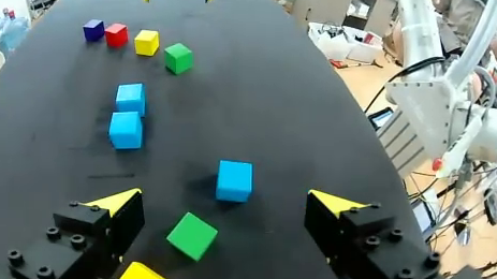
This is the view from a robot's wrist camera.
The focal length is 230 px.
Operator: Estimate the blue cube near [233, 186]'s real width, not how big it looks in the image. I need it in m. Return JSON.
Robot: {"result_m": 0.030}
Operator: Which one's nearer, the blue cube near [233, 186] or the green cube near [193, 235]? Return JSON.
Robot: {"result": "green cube"}
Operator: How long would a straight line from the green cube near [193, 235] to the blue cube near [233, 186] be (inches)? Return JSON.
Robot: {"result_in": 2.2}
